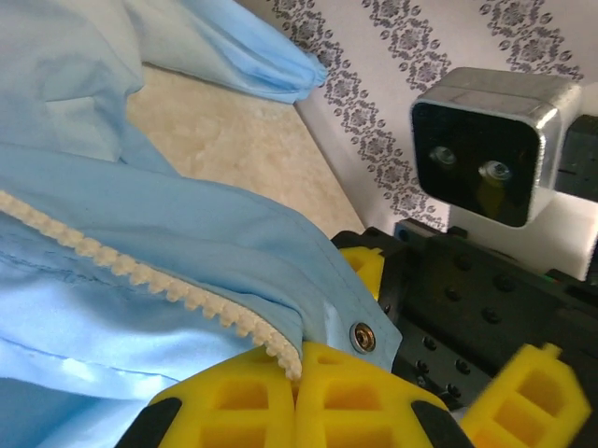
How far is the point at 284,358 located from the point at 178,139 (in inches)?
13.07

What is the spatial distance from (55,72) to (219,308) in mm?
193

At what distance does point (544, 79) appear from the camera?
10.1 centimetres

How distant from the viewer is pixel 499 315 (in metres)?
0.132

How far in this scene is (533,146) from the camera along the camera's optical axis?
0.096 metres

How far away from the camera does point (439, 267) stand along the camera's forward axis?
0.147 m

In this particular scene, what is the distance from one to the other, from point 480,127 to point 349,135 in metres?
0.588

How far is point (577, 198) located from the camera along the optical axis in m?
0.117

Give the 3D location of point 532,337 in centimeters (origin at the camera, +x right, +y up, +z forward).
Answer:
(8.3, -3.8, 12.6)

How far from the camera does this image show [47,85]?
0.191 metres

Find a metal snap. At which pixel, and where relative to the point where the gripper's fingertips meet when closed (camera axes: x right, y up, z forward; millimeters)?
(362, 337), offset (21, 0, 20)

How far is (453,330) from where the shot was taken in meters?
0.146

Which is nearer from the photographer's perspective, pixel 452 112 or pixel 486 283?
pixel 452 112

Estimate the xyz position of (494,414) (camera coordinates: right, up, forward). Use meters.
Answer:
(0.052, -0.049, 0.094)

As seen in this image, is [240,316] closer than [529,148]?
Yes

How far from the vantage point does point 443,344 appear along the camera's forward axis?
0.149 metres

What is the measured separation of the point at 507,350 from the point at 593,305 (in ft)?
0.100

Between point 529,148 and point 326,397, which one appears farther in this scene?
point 529,148
